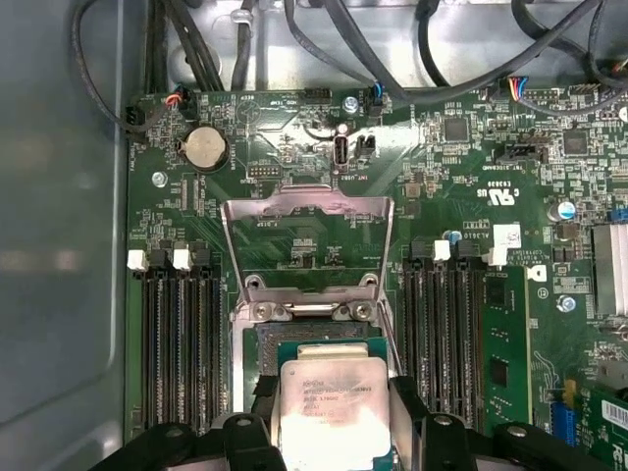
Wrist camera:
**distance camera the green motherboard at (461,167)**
7.5in

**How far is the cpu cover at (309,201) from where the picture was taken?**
7.4in

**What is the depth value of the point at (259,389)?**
5.4in

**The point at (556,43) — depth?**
7.3in

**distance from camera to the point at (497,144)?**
7.5in

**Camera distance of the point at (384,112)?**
7.6in

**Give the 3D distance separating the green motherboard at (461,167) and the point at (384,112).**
1.8in

